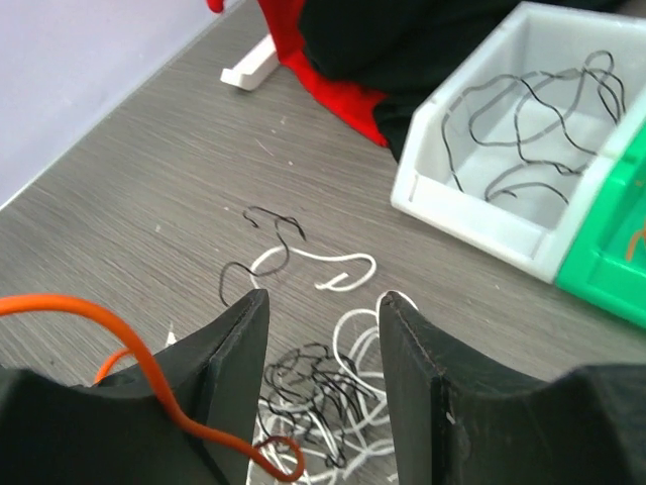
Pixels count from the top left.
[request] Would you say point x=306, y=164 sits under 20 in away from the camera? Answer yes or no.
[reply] yes
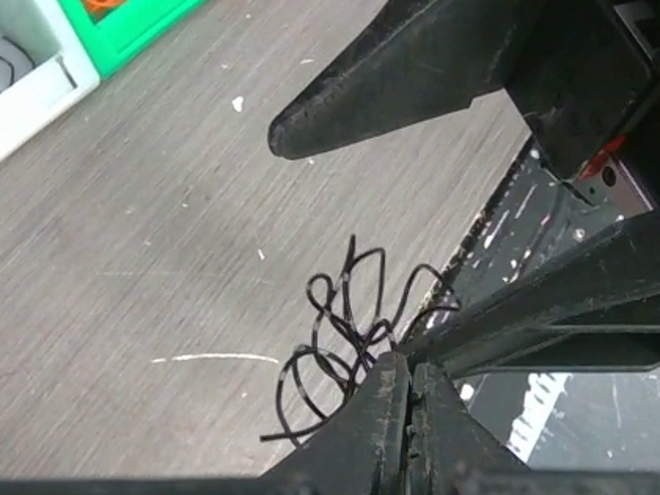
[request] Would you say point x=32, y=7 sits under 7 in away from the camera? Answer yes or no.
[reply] no
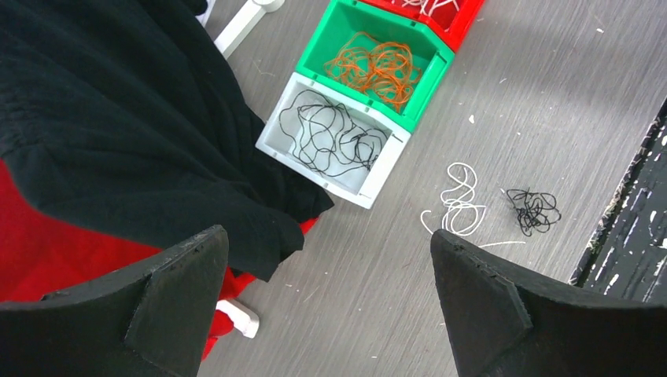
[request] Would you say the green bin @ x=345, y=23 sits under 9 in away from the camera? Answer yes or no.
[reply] no
